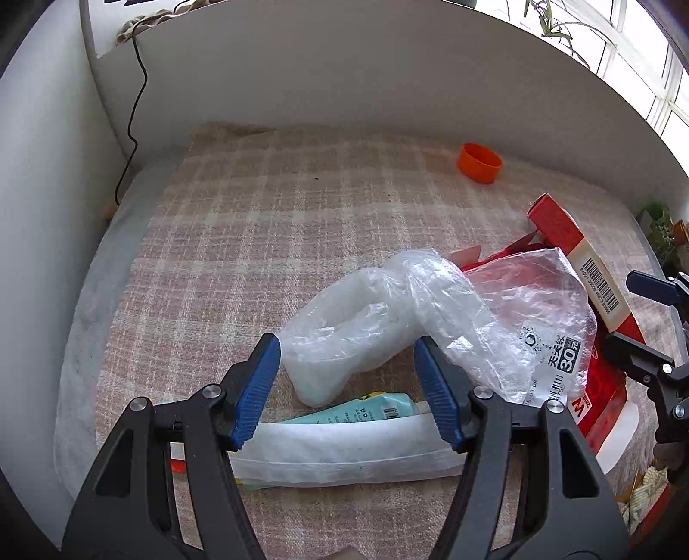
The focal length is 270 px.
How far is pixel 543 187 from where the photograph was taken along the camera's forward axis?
25.3 cm

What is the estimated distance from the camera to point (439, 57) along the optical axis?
193mm

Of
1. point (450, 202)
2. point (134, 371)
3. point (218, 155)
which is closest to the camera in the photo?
point (134, 371)

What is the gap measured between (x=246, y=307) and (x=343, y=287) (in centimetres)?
7.5

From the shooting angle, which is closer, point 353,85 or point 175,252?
point 175,252

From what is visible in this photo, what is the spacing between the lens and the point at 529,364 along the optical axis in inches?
3.73

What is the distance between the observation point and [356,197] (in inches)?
8.47

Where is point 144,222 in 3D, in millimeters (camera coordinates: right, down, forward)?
(-200, -55, 208)

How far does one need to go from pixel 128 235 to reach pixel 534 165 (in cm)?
50.2

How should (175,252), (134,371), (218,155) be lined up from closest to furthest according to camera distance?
(134,371), (175,252), (218,155)

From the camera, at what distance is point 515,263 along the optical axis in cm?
11.9

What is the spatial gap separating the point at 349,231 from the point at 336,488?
0.552 ft

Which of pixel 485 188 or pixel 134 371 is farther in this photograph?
pixel 485 188

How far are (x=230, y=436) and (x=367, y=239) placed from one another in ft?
0.518

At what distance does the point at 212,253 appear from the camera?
0.186 metres

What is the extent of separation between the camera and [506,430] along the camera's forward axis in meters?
0.053

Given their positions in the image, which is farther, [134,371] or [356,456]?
[134,371]

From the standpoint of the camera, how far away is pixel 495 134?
261mm

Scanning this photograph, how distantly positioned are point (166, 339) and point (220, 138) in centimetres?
24.4

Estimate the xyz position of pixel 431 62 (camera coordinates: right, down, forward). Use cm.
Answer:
(8.9, -22.3, 20.0)

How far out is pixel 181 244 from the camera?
0.191m

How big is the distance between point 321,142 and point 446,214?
0.505ft

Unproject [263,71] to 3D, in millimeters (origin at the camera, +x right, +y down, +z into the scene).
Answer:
(-86, -218, 212)
